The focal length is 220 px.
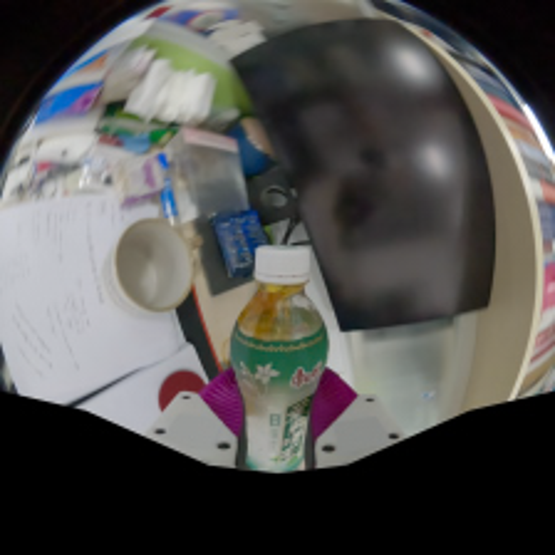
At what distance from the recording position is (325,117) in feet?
0.75

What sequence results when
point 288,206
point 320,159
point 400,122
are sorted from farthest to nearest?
point 288,206 > point 320,159 > point 400,122

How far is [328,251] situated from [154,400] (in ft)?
1.09

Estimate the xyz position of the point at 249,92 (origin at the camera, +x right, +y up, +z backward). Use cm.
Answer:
(-4.5, 28.5, -24.0)

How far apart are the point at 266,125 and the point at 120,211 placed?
239 mm

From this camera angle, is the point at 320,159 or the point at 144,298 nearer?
the point at 144,298

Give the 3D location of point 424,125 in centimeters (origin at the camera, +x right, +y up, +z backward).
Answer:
(19.0, 19.6, -17.2)

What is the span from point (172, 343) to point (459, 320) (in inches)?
20.87

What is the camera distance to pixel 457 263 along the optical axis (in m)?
0.24

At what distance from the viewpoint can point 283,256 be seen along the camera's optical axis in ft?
0.32

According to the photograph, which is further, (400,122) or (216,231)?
(216,231)

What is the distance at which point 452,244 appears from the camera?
0.24 m

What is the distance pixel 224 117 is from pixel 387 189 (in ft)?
1.09

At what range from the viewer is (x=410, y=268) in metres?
0.29

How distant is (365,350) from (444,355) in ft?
0.66

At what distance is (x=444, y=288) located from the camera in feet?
0.89

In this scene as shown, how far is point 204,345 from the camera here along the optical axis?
1.014 ft

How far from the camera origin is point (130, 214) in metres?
0.22

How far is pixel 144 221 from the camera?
16.5 cm

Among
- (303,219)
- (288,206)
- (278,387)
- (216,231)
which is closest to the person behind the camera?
(278,387)

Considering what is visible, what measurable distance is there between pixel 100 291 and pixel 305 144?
0.32 m

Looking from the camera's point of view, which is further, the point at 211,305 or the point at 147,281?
the point at 211,305

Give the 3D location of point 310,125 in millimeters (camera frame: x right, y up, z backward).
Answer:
(45, 208, -242)
